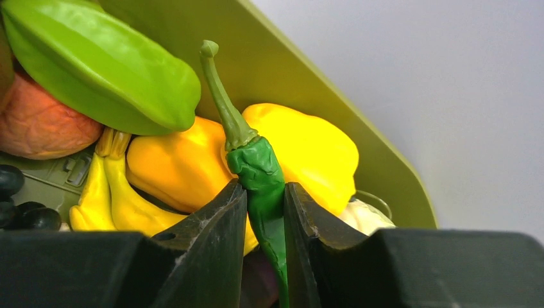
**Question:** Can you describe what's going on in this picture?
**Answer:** A dark gripper is holding a green chili pepper over an olive-green container. Inside are what look like toy or imitation fruits and vegetables, including yellow bananas, plump yellow and orange pieces, a ridged green one and some small black round ones. A plain grey surface fills the upper right.

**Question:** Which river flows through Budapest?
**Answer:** The Danube flows through Budapest.

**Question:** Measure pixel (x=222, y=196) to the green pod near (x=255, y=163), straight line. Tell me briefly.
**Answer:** Around 20 mm.

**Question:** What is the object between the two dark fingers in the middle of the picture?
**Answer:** A green chili pepper

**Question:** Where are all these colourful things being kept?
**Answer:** They are inside an olive-green bin or box.

